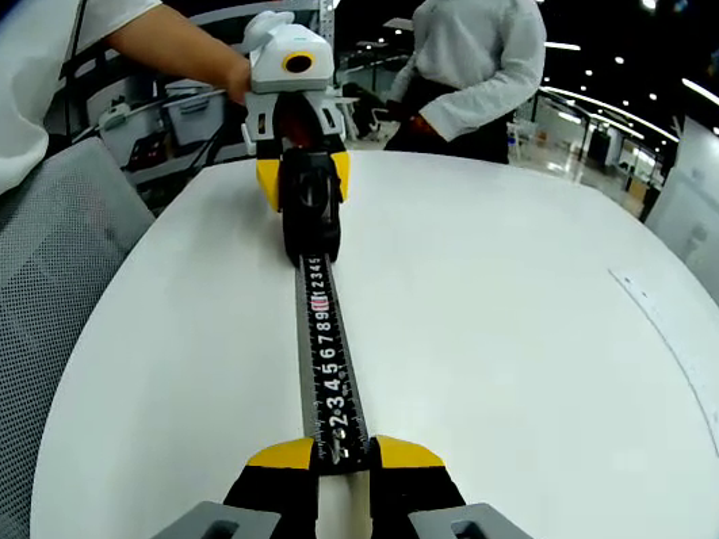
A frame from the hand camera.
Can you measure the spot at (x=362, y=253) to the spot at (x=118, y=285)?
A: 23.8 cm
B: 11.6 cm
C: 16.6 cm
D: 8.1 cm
A
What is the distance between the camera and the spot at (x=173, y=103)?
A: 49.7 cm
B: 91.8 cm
B
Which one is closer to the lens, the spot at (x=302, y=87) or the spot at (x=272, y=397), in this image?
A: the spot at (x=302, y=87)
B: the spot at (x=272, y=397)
B
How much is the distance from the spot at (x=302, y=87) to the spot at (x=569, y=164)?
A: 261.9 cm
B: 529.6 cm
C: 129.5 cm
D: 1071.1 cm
B
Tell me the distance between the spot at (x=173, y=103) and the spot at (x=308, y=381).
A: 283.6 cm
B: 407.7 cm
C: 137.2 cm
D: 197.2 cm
C
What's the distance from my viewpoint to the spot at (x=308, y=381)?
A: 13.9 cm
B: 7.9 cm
A
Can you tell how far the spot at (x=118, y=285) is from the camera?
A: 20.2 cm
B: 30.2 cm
A
